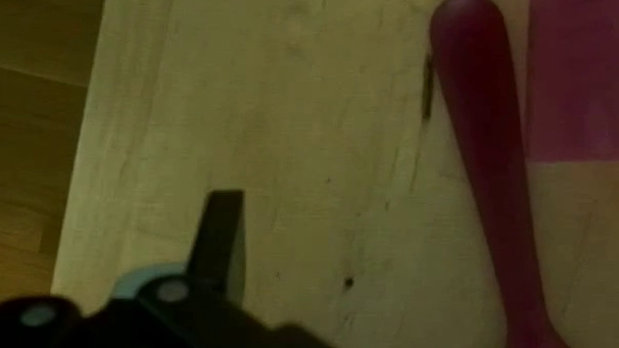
real distance point 98,272 to the dark pink utensil at 489,150 (cm) = 13.1
point 134,267 distance to camera (cm) = 24.5
the dark pink utensil at 489,150 camera depth (cm) = 22.3
